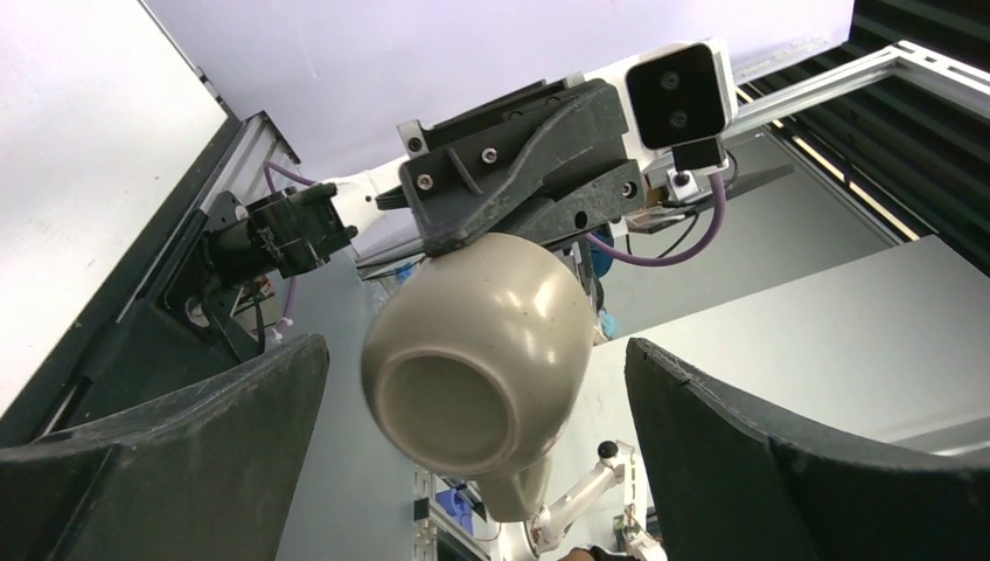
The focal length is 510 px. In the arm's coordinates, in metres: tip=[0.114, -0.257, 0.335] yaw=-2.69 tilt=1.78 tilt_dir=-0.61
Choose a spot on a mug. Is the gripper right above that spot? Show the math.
Mug: pixel (475, 353)
Going straight down, the gripper lands at: (474, 344)
Error right in the picture ≈ -0.009 m
Error up in the picture ≈ -0.028 m
Picture right, in the arm's axes = (cos(yaw), sin(yaw)) = (cos(-2.69), sin(-2.69)) = (-0.900, -0.436)
Picture up, in the arm's axes = (-sin(yaw), cos(yaw)) = (0.436, -0.900)
Move = error right × picture right + error up × picture up = -0.009 × (-0.900, -0.436) + (-0.028) × (0.436, -0.900) = (-0.004, 0.029) m
Goal = tip + move = (0.114, -0.257) + (-0.004, 0.029) = (0.110, -0.228) m
Distance to move = √((-0.004)² + 0.029²) = 0.029 m
Lined up (within 0.02 m)? 0.029 ≥ 0.02, so no
